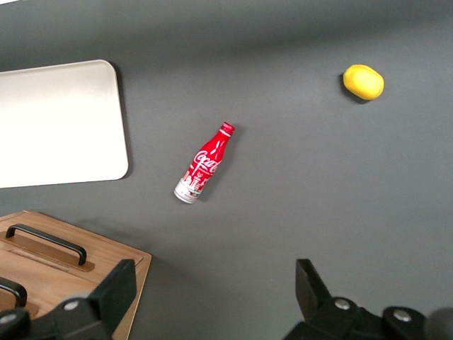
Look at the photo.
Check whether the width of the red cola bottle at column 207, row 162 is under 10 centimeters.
yep

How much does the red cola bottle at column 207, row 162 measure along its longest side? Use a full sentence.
Physically, the red cola bottle at column 207, row 162 is about 19.4 centimeters in length.

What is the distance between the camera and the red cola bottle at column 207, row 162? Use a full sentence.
In camera coordinates, the red cola bottle at column 207, row 162 has a depth of 57.4 centimeters.

